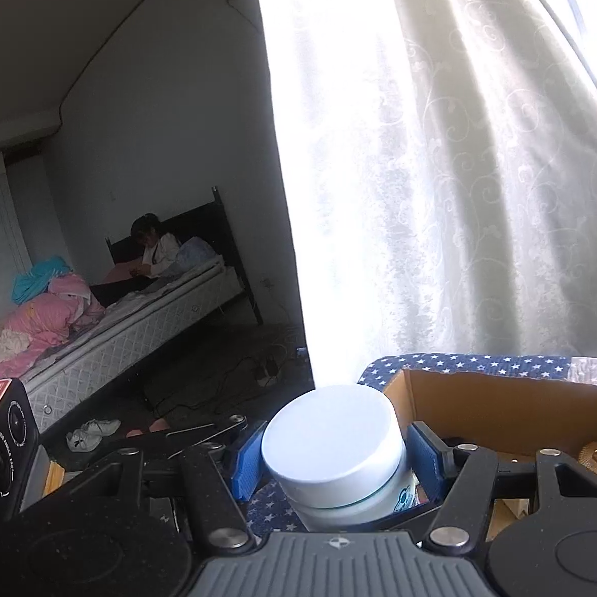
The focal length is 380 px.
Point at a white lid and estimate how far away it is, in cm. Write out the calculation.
Position in the image: (332, 446)
Opposite edges: (268, 468), (398, 425)
Apparent span = sqrt((398 - 268)^2 + (468 - 425)^2) = 137 px
Actual span: about 3.9 cm
Distance from the camera = focal length * actual span / apparent span = 380 * 3.9 / 137 = 10.8 cm
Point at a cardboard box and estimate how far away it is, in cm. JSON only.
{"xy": [515, 416], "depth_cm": 38.5}
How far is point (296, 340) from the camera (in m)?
2.046
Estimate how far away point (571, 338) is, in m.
1.056
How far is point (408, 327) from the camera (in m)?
0.763
